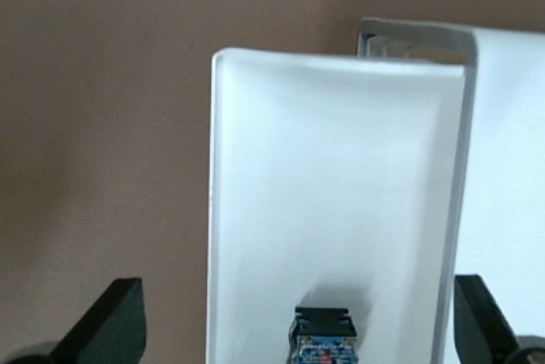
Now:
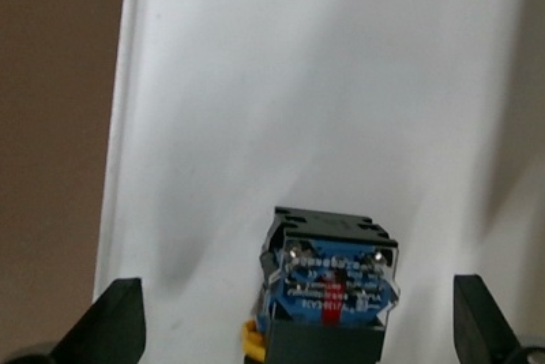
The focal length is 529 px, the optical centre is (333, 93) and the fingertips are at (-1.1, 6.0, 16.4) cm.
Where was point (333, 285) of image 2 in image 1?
[323, 357]
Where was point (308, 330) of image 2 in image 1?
out of view
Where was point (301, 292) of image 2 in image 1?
[308, 361]
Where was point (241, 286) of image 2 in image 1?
[279, 349]
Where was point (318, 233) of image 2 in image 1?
[314, 332]
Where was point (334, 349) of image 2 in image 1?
out of view
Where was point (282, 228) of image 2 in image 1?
[298, 324]
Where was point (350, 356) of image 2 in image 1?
out of view
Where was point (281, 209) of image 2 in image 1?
[298, 308]
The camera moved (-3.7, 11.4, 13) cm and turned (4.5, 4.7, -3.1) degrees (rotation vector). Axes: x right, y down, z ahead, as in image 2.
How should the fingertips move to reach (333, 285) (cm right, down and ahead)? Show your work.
Match in image 1: (323, 357)
Lens distortion: small
With the camera's turn undone = (323, 357) rotated by (-4.5, -4.7, 3.1) degrees = (262, 411)
Disparity in y = 411 − 285 = 126 px
Pixels from centre = 411 − 93 = 318 px
Depth = (focal length × move down − pixels from centre × move ahead) / disparity = (529 × 11.4 − 318 × 13) / 126 = (6030.6 − 4134) / 126 = 1896.6 / 126 = 15.1 cm
Right of the camera = (x − centre x) × depth / focal length = (333 − 333) × 15.1 / 529 = 0.0 cm
Down from the camera = (y − centre y) × depth / focal length = (285 − 93) × 15.1 / 529 = 5.5 cm
From the fingertips = (right, down, depth) − fingertips = (0.0, 5.5, 15.1) − (-1.1, 6.0, 16.4) = (1.1, -0.5, -1.3) cm
Would the fingertips close on that exact spot? yes
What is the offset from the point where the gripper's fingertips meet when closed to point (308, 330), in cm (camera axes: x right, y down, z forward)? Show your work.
Match in image 1: out of view, so can't triangulate
Depth ≈ 14.6 cm
Right of the camera = (x − centre x) × depth / focal length = (308 − 333) × 14.6 / 529 = -0.7 cm
Down from the camera = (y − centre y) × depth / focal length = (330 − 93) × 14.6 / 529 = 6.5 cm
From the fingertips = (right, down, depth) − fingertips = (-0.7, 6.5, 14.6) − (-1.1, 6.0, 16.4) = (0.4, 0.5, -1.8) cm
Would the fingertips close on that exact spot? yes
